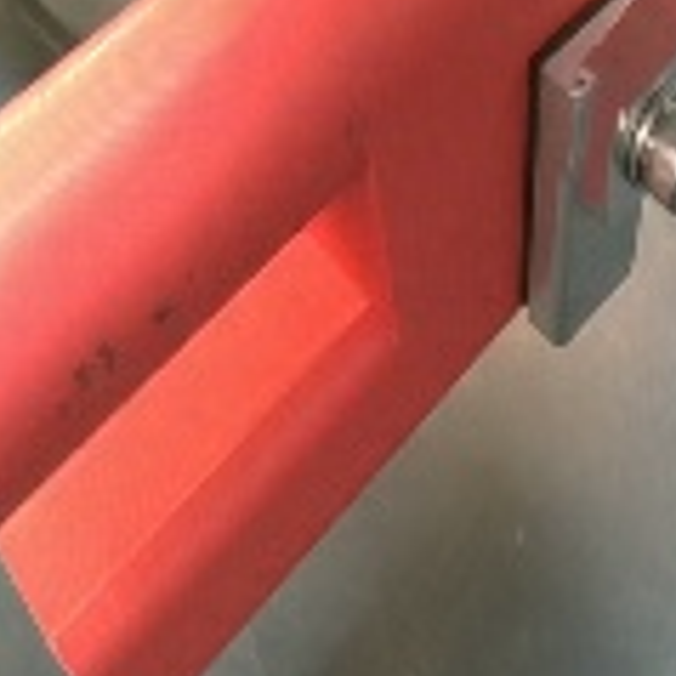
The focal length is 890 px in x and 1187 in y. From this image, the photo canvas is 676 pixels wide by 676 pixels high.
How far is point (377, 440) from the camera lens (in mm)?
134

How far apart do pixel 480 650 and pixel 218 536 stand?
7.6 centimetres

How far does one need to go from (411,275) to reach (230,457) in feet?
0.100

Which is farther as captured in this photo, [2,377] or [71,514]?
[71,514]

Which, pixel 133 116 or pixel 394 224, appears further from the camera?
pixel 394 224

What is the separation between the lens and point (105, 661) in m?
0.112

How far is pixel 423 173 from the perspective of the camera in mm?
115

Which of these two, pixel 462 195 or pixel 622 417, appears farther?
pixel 622 417

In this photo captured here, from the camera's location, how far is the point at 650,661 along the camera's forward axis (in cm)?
16.5

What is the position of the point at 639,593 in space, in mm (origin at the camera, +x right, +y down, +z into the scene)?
(61, 39, 172)

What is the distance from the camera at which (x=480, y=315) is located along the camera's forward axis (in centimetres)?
13.8

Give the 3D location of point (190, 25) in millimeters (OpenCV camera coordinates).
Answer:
(-15, -24, 96)

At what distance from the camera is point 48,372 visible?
0.089 m

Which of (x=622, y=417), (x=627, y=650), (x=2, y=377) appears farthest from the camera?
(x=622, y=417)

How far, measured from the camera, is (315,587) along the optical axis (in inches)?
7.32

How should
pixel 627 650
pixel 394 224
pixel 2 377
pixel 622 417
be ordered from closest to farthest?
pixel 2 377 → pixel 394 224 → pixel 627 650 → pixel 622 417

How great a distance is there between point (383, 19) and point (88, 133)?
0.110ft

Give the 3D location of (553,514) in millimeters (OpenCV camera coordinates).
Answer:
(46, 28, 183)

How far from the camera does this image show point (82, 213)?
0.090 meters

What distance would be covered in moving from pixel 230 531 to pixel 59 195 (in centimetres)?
4.3

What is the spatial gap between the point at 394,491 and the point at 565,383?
43 mm

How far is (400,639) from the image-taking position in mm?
178

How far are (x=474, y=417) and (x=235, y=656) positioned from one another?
2.51 inches
